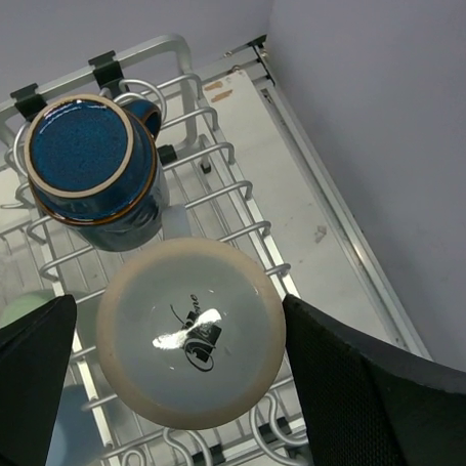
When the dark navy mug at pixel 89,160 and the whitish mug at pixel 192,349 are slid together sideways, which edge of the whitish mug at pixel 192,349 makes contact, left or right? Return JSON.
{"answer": "left"}
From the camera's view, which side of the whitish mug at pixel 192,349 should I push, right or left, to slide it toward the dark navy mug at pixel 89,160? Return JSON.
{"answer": "right"}
